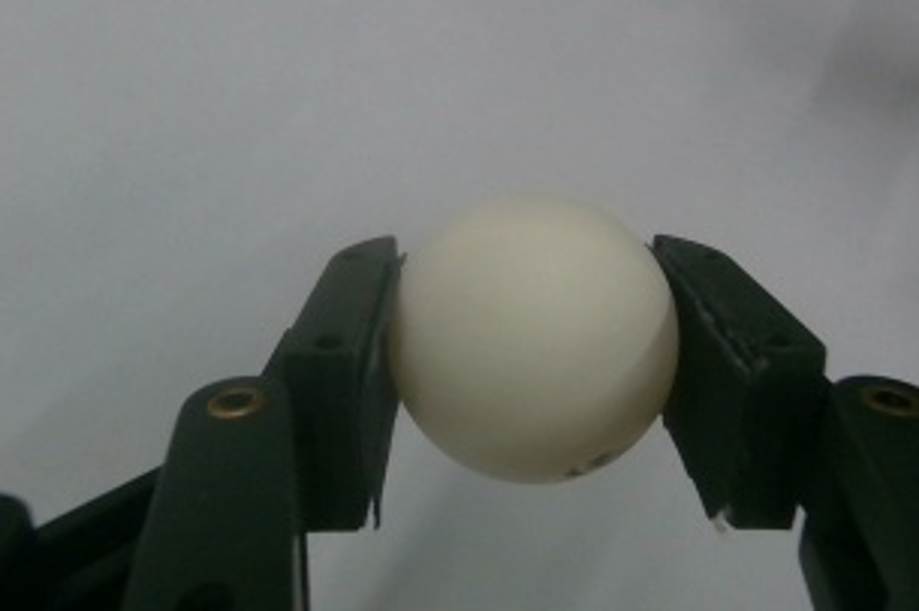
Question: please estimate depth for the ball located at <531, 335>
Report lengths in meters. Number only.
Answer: 0.070

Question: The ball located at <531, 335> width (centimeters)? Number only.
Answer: 3.4

